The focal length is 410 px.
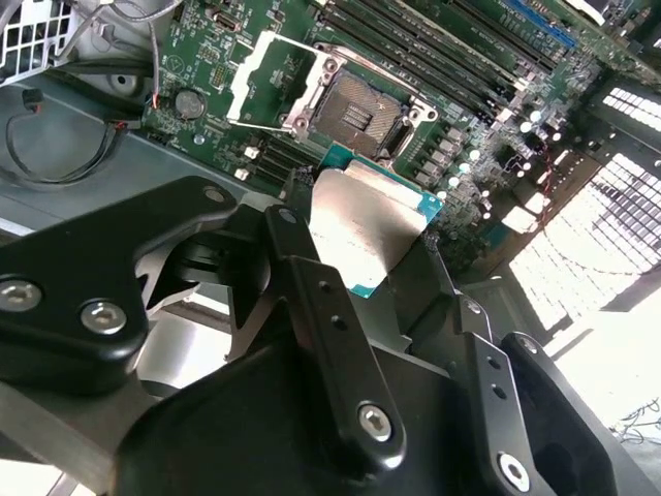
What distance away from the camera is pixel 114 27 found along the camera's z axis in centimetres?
29.0

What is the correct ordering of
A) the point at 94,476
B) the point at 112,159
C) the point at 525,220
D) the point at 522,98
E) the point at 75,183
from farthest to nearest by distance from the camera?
the point at 525,220 → the point at 522,98 → the point at 112,159 → the point at 75,183 → the point at 94,476

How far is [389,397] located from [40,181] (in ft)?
0.769

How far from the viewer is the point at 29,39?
0.807 feet

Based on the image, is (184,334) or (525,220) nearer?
(525,220)

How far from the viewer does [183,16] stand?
268mm

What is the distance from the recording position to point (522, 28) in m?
0.270

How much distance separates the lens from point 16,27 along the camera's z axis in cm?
22.9

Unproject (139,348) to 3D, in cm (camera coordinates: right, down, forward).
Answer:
(-2.9, 1.6, 6.3)

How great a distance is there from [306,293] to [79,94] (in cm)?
32.3

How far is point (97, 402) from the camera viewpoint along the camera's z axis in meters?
0.060

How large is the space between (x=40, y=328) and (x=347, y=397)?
0.045 meters

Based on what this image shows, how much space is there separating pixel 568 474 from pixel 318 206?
0.328 feet

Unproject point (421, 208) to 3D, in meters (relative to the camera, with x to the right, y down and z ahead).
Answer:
(0.032, -0.013, 0.144)

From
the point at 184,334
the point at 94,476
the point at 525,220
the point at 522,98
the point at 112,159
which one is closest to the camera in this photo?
the point at 94,476

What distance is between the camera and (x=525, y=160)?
1.030 ft

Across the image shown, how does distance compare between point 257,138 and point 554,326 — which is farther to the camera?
point 257,138

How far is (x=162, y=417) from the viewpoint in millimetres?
57

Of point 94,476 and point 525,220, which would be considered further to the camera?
point 525,220

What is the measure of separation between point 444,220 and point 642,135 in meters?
0.150

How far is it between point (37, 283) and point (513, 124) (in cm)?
32.2

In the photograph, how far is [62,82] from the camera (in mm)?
311

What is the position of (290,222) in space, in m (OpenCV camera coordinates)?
(-0.011, -0.006, 0.112)
